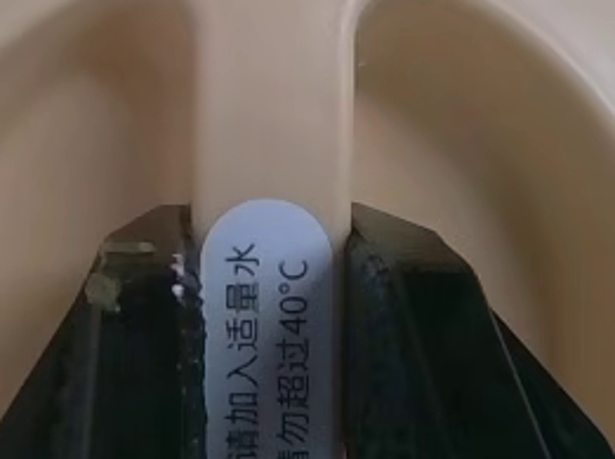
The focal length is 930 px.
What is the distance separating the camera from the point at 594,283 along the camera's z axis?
11.1cm

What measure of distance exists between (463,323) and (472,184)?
0.138 ft

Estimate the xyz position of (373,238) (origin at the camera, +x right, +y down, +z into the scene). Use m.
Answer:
(0.006, 0.001, 0.092)

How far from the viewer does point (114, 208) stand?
10.7 centimetres

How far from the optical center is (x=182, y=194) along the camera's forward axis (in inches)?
4.09

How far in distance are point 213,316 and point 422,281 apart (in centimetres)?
2.1

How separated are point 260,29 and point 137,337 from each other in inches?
1.49

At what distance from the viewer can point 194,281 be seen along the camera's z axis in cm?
8.4

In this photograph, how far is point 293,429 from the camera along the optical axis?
92mm

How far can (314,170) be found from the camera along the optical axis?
9.4cm

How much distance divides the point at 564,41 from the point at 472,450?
0.172 ft

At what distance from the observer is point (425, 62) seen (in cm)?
11.0

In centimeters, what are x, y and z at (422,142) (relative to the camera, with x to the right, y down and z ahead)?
(1.4, -1.1, 11.6)

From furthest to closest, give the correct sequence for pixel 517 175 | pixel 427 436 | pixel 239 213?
pixel 517 175
pixel 239 213
pixel 427 436

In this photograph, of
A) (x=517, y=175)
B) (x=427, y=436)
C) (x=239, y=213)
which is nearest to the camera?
(x=427, y=436)

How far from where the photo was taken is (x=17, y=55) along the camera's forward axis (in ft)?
0.316

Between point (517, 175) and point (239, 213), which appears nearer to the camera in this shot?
point (239, 213)

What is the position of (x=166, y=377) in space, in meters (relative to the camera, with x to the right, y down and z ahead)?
(-0.011, 0.011, 0.070)

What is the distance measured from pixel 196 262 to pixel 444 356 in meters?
0.027

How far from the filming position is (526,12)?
10.2 cm

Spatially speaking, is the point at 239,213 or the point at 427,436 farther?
the point at 239,213
